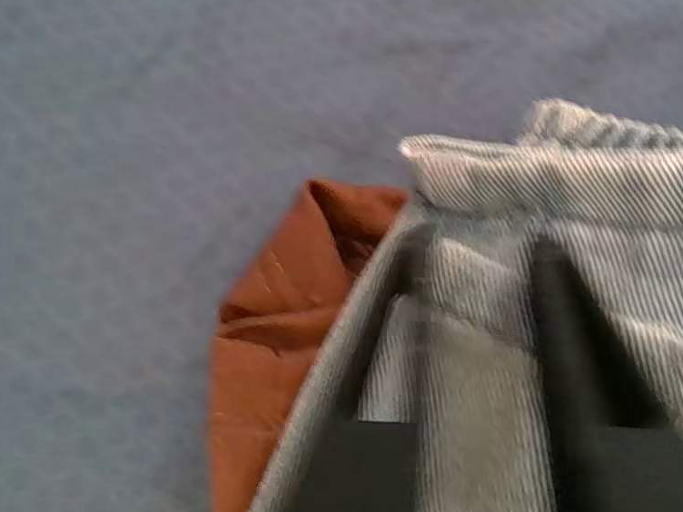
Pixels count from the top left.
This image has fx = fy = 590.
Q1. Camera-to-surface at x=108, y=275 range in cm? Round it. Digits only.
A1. 16

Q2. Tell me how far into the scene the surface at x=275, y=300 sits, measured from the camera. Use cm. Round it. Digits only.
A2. 16

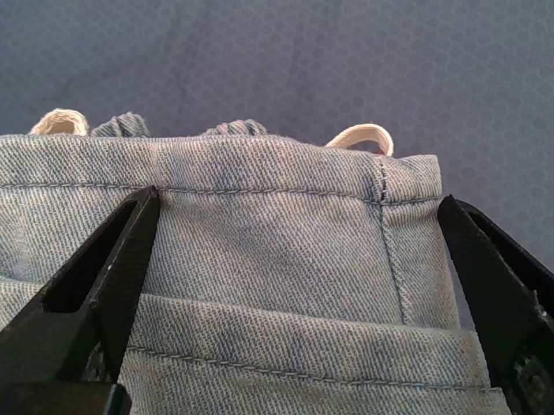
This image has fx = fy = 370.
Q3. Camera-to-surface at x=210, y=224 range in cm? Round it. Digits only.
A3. 11

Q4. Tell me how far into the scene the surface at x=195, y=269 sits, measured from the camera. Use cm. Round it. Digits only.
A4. 10

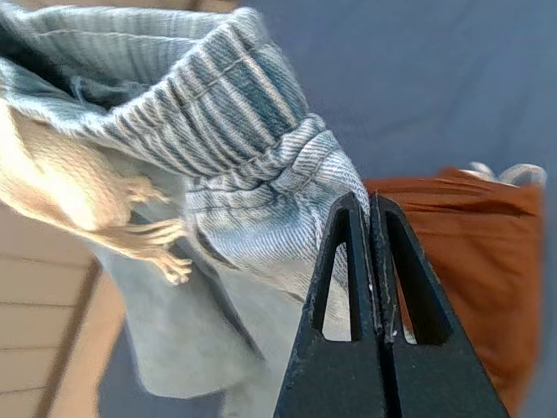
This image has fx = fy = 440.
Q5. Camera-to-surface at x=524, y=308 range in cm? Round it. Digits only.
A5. 35

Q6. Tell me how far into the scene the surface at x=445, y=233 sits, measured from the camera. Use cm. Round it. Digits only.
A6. 40

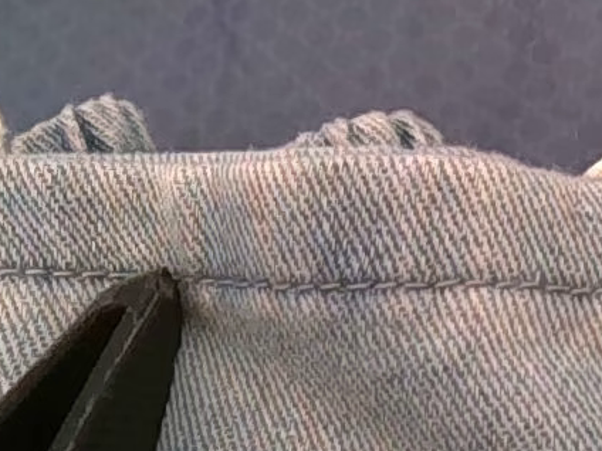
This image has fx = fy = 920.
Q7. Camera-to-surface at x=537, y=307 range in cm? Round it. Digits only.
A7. 10

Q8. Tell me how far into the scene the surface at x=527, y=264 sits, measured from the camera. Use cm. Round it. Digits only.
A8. 10

